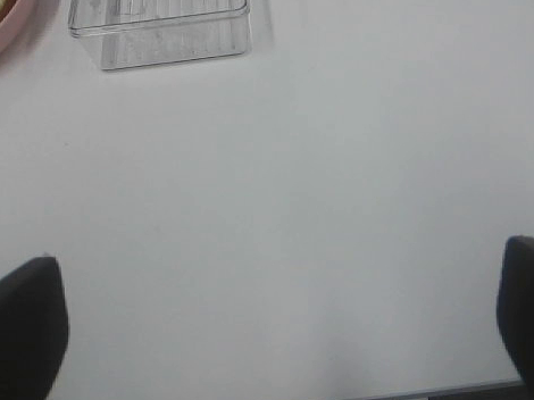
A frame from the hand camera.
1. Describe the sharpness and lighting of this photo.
The photo is a little soft, with even, fairly dim light and a faint sheen on the white surface.
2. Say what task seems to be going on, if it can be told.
The task isn't clear, since the gripper is open over an empty part of the table and isn't holding anything in view.
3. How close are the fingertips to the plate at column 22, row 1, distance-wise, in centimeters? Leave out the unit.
41.6
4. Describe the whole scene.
A mostly bare white tabletop is seen from above, with part of a clear or wire-like rectangular container at the top edge. A bit of a pink rounded object shows in the top left corner, and dark gripper fingers come in from the lower left and right.
